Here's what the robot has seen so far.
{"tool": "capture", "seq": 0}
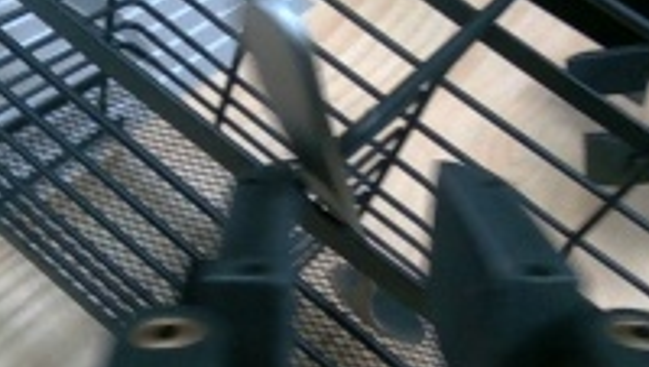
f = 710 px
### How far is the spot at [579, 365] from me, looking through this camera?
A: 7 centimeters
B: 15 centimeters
A: 7 centimeters

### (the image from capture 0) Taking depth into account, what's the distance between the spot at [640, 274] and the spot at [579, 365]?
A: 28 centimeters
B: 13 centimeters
A: 28 centimeters

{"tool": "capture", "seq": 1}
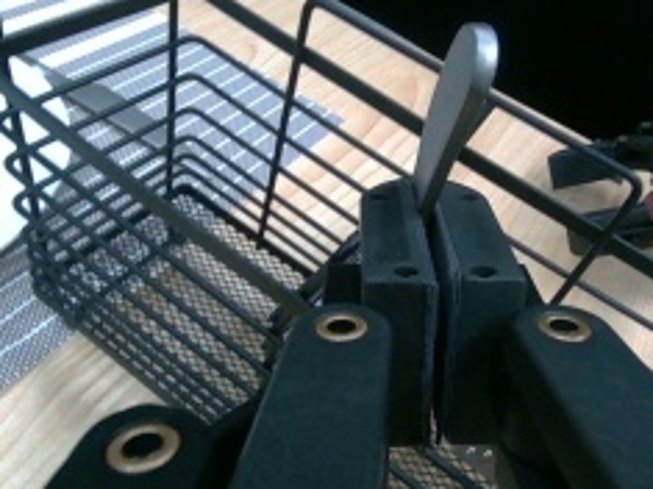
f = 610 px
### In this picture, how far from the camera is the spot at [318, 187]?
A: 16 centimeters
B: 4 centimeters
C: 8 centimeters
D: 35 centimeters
D: 35 centimeters

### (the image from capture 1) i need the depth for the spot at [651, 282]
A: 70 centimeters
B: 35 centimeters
B: 35 centimeters

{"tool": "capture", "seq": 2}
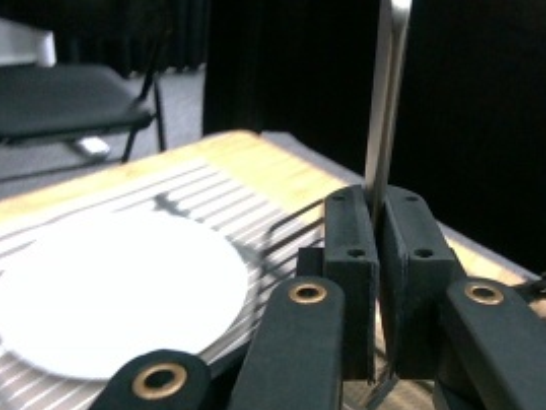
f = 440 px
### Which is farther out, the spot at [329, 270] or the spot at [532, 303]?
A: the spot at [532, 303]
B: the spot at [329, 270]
A: the spot at [532, 303]

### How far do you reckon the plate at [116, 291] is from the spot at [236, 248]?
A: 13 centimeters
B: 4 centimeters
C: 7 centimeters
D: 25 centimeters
A: 13 centimeters

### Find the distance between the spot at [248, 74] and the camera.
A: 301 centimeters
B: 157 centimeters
B: 157 centimeters

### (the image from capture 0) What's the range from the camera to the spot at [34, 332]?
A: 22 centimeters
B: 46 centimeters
A: 22 centimeters

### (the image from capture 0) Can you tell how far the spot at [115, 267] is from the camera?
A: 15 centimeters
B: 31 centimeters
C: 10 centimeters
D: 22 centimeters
D: 22 centimeters

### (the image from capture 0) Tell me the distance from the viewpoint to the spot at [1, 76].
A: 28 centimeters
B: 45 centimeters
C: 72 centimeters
A: 28 centimeters

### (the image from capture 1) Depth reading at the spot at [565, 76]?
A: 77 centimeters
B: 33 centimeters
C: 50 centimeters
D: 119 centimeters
D: 119 centimeters

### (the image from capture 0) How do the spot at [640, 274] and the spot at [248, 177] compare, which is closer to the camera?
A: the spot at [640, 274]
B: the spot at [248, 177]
B: the spot at [248, 177]

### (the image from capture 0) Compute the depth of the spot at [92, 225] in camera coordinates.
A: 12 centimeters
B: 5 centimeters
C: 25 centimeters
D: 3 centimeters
C: 25 centimeters

